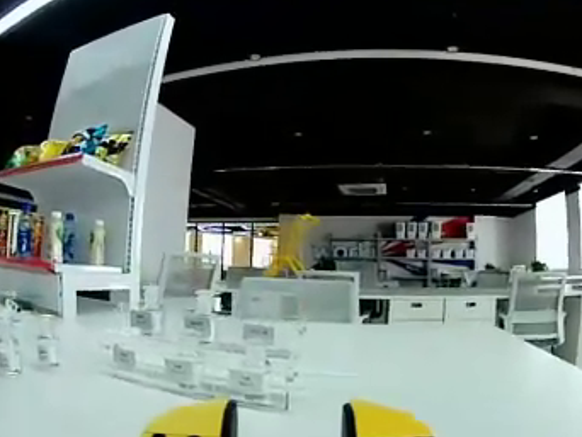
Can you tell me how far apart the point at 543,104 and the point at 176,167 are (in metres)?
4.242

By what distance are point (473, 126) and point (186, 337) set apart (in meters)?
4.517

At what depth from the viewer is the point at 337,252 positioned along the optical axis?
578.9cm

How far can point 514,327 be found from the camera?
2136 mm

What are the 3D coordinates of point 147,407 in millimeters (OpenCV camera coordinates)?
(-199, 258, 415)

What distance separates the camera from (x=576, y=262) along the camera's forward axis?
4.729 meters

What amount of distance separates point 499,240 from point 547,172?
56.81 inches

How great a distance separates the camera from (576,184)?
480.6 cm

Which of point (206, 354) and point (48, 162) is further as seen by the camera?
point (48, 162)

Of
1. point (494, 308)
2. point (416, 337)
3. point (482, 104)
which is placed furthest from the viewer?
point (482, 104)

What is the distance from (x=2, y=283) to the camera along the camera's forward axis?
3.438ft

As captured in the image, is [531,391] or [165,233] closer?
[531,391]

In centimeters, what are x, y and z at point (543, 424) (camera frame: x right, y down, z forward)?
(32.5, 26.1, 31.7)

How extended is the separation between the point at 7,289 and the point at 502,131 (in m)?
5.074

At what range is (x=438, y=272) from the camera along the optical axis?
5367 mm

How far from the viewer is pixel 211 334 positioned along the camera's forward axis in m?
0.537

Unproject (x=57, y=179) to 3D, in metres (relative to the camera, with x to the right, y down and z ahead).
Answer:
(-0.933, -0.164, 1.209)

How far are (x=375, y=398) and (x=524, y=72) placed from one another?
3.630 metres

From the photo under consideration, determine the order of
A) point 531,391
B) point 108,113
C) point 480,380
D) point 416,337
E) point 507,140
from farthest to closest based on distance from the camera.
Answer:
point 507,140 > point 108,113 > point 416,337 > point 480,380 > point 531,391

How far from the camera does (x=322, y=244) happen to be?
19.126 ft

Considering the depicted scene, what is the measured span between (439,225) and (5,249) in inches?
220.76

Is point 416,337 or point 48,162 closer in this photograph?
point 416,337

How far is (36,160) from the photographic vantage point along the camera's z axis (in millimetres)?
1242
